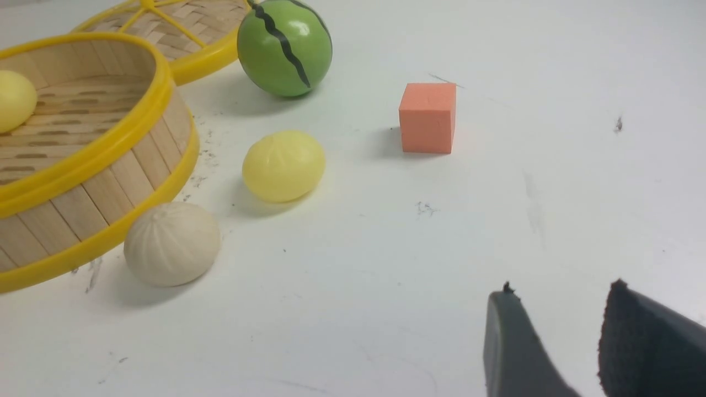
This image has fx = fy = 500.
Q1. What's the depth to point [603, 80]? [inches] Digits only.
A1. 14.5

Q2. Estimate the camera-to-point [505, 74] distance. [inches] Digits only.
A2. 15.6

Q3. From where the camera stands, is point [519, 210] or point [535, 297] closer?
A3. point [535, 297]

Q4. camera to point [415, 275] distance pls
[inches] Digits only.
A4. 10.5

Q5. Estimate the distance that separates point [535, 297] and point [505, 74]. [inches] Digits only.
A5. 8.4

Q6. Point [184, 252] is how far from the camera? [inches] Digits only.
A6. 10.7

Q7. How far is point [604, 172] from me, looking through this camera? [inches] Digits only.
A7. 11.8

